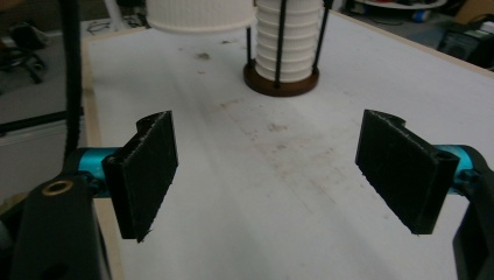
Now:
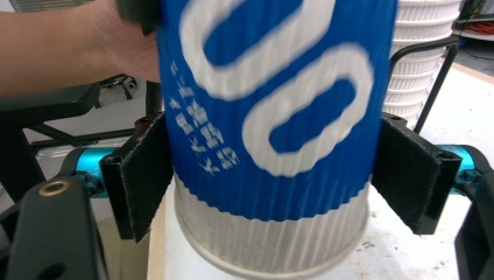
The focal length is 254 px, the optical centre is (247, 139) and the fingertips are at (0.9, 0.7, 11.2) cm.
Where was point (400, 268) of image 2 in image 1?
[302, 155]
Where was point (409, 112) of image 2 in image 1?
[304, 45]
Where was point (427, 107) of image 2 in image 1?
[318, 42]
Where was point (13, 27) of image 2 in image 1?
out of view
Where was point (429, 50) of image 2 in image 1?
out of view
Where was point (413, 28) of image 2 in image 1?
out of view
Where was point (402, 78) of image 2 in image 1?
[293, 15]
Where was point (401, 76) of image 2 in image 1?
[292, 12]
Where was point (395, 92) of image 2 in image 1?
[290, 27]
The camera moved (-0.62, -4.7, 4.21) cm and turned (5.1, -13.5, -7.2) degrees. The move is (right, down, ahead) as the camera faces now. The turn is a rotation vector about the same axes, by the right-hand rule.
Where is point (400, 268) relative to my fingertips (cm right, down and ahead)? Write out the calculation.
In image 1: (302, 155)
Lens distortion: small
Corrected for the turn = (302, 155) rotated by (-5.1, 13.5, 7.2) degrees = (366, 192)
Shift in y = 192 - 268 = -76 px
Pixels from centre = 192 - 139 = 53 px
Depth = (focal length * move down - pixels from centre * move ahead) / shift = (254 * (-4.7) - 53 * 4.21) / (-76) = (-1193.8 - 223.13) / (-76) = -1416.93 / (-76) = 18.6 cm
Right of the camera ~ 11.3 cm
Down from the camera ~ 9.6 cm
Offset = (right, down, depth) - fingertips = (11.3, 9.6, 18.6) - (0.9, 0.7, 11.2) = (10.4, 8.9, 7.4) cm
Between the fingers? no
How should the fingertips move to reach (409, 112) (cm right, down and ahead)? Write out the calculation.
In image 1: (304, 45)
Lens distortion: small
Corrected for the turn = (304, 45) rotated by (-5.1, 13.5, 7.2) degrees = (380, 75)
Shift in y = 75 - 112 = -37 px
Pixels from centre = 75 - 139 = -64 px
Depth = (focal length * move down - pixels from centre * move ahead) / shift = (254 * (-4.7) - (-64) * 4.21) / (-37) = (-1193.8 - (-269.44)) / (-37) = -924.36 / (-37) = 25.0 cm
Right of the camera ~ 16.2 cm
Down from the camera ~ -2.7 cm
Offset = (right, down, depth) - fingertips = (16.2, -2.7, 25.0) - (0.9, 0.7, 11.2) = (15.3, -3.4, 13.8) cm
Between the fingers? no
